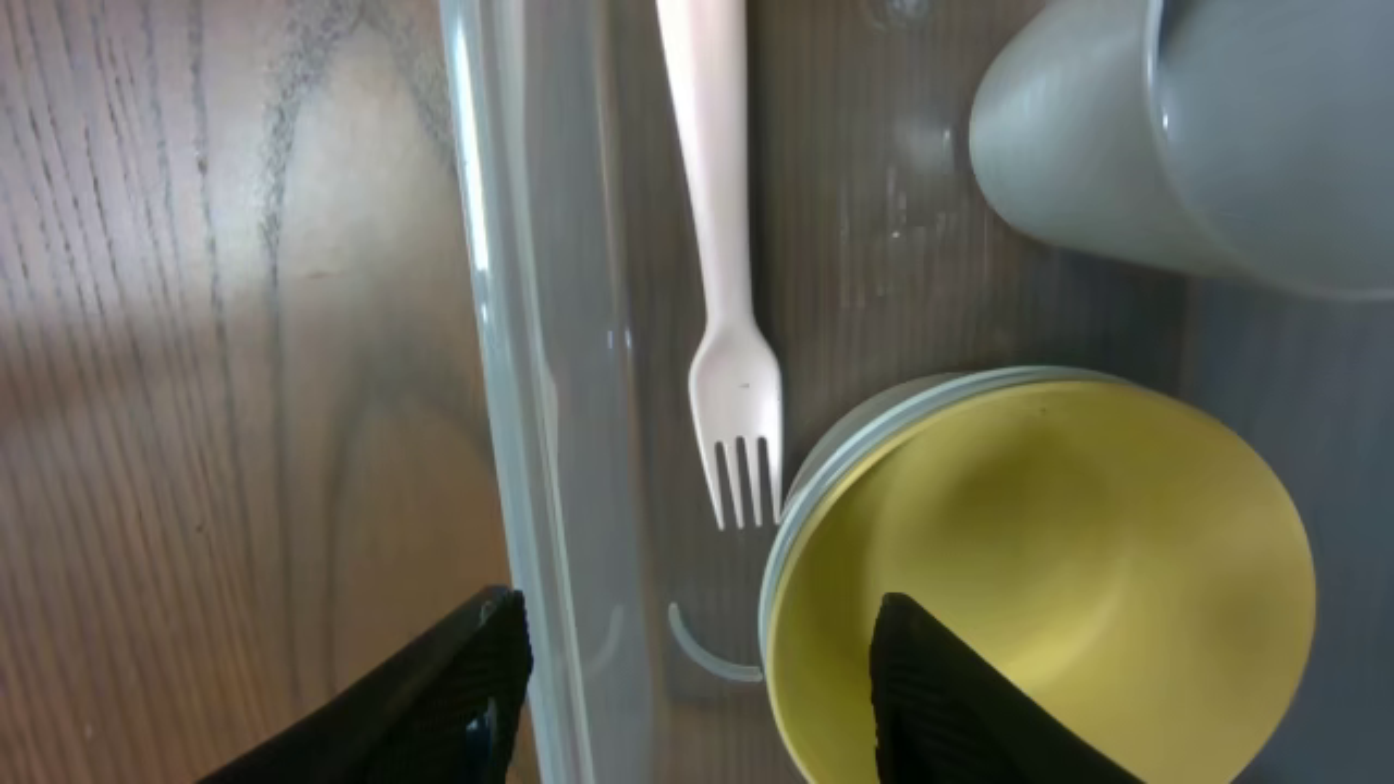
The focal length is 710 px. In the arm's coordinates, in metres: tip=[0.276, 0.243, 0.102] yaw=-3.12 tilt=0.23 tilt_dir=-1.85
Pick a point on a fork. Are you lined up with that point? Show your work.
Fork: pixel (732, 377)
Where the gripper would land: (665, 427)
Error right in the image ≈ 0.018 m
Error up in the image ≈ 0.017 m
Image right, in the arm's axes = (cos(yaw), sin(yaw)) = (cos(-3.12), sin(-3.12)) = (-1.000, -0.022)
Image up, in the arm's axes = (-sin(yaw), cos(yaw)) = (0.022, -1.000)
Move = error right × image right + error up × image up = 0.018 × (-1.000, -0.022) + 0.017 × (0.022, -1.000) = (-0.018, -0.017) m
Goal = tip + move = (0.276, 0.243) + (-0.018, -0.017) = (0.258, 0.226) m
Length of the move = √((-0.018)² + (-0.017)²) = 0.025 m
Lined up (within 0.02 m)? 0.025 ≥ 0.02, so no
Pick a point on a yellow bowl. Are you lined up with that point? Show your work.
Yellow bowl: pixel (1068, 510)
Where the gripper would land: (665, 427)
Error right in the image ≈ 0.113 m
Error up in the image ≈ -0.020 m
Image right, in the arm's axes = (cos(yaw), sin(yaw)) = (cos(-3.12), sin(-3.12)) = (-1.000, -0.022)
Image up, in the arm's axes = (-sin(yaw), cos(yaw)) = (0.022, -1.000)
Move = error right × image right + error up × image up = 0.113 × (-1.000, -0.022) + (-0.020) × (0.022, -1.000) = (-0.113, 0.018) m
Goal = tip + move = (0.276, 0.243) + (-0.113, 0.018) = (0.163, 0.261) m
Length of the move = √((-0.113)² + 0.018²) = 0.114 m
Lined up (within 0.02 m)? 0.114 ≥ 0.02, so no
